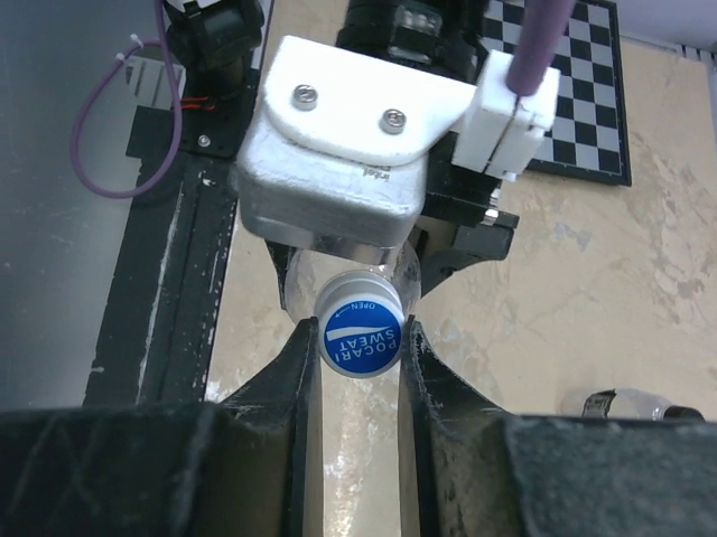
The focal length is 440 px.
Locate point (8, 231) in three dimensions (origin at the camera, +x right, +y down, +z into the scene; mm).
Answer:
(-370, -46, 449)

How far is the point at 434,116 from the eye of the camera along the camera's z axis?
0.334 ft

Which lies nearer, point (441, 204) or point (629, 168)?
point (441, 204)

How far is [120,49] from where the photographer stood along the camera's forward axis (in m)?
0.519

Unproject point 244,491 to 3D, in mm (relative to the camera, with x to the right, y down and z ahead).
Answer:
(-9, 15, 30)

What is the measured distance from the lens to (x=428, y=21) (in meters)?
0.160

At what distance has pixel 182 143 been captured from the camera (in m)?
0.504

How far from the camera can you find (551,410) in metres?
0.531

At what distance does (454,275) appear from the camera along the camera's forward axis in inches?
21.46

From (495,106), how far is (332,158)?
3.5 cm

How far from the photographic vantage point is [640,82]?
2.252 feet

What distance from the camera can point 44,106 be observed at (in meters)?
0.485

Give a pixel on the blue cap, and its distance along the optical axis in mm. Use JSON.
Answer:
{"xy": [361, 342], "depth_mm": 130}

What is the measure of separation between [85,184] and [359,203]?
1.616 feet

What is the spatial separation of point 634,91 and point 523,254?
1.160 ft

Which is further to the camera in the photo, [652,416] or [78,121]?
[78,121]

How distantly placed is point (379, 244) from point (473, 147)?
1.26 inches

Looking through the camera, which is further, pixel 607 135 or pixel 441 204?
pixel 607 135
